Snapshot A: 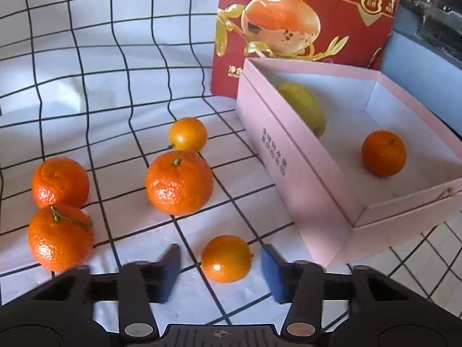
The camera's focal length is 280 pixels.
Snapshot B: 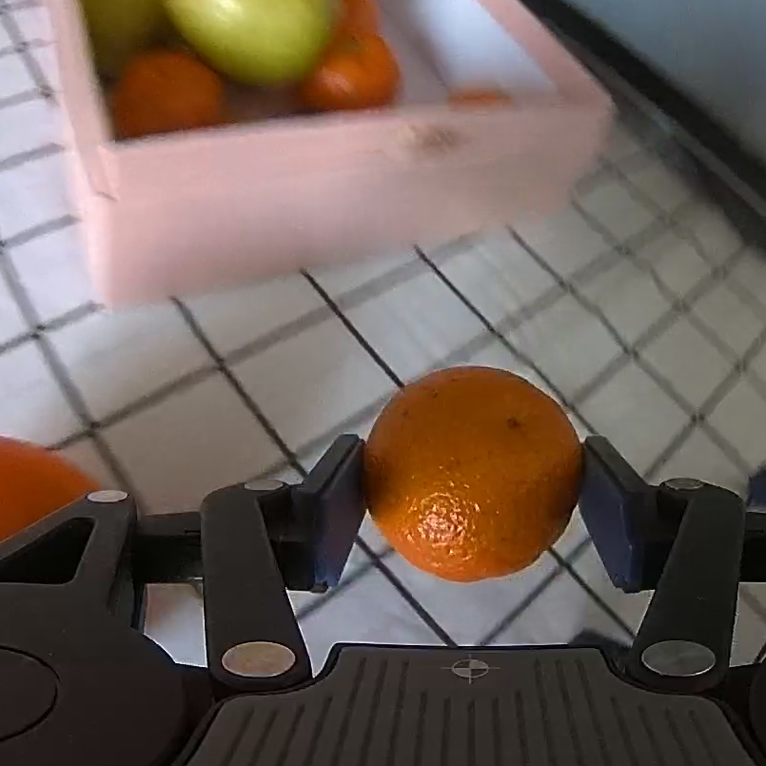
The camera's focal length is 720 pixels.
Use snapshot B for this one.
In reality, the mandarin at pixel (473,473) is 3.9 centimeters wide.
